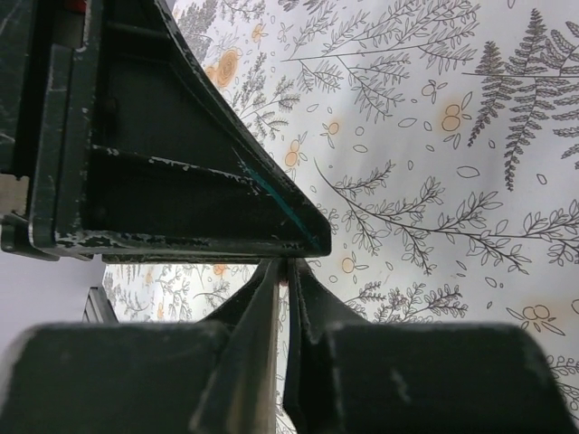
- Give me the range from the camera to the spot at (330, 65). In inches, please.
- ~9.5 in.
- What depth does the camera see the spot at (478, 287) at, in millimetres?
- ~153 mm.
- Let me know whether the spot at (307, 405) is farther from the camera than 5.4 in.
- No.
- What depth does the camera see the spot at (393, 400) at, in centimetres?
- ~3.0 cm.
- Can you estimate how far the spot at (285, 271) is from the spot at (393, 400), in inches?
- ~3.7 in.
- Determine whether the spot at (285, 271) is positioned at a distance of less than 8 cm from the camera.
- No.
